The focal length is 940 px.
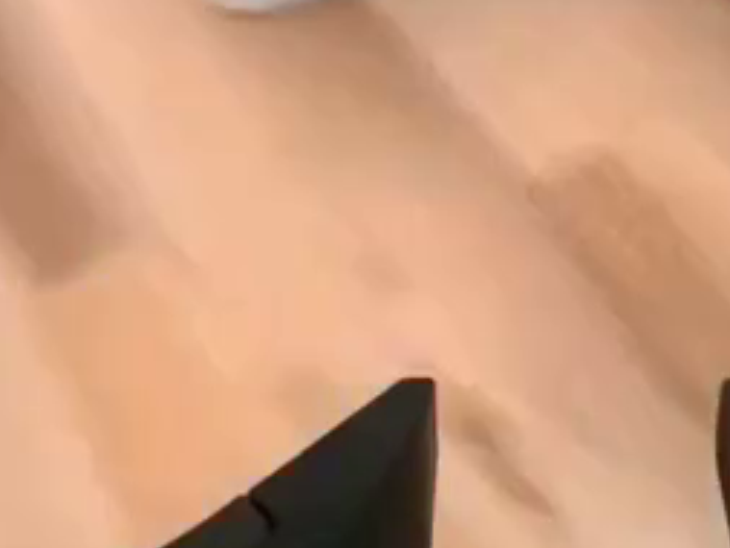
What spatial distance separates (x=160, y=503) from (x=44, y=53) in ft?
0.540

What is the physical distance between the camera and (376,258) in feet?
0.829

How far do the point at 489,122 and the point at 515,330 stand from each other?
0.066 meters

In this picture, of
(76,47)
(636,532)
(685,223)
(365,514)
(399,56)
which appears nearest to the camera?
(365,514)

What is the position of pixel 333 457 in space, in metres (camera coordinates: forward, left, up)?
(0.085, 0.002, -0.016)

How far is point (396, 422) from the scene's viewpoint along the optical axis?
92 millimetres

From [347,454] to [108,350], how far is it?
18.7cm

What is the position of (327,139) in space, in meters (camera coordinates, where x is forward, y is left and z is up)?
(0.277, 0.010, 0.039)

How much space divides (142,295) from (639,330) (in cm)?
13.4

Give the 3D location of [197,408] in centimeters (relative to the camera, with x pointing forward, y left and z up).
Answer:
(24.5, 4.1, -3.4)

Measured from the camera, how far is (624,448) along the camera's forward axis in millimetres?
211

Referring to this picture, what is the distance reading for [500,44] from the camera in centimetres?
27.8

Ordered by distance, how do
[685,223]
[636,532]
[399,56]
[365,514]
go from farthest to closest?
[399,56] → [685,223] → [636,532] → [365,514]

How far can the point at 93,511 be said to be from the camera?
23.8cm

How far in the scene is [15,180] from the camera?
0.298m

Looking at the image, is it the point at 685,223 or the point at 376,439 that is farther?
the point at 685,223

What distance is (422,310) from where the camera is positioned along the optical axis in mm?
242

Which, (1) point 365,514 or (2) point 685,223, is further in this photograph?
(2) point 685,223

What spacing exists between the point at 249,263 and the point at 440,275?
0.053 m

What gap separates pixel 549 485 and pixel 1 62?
22.9cm

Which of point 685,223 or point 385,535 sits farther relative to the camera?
point 685,223

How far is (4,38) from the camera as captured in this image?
330 mm

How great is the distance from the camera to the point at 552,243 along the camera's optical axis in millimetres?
242
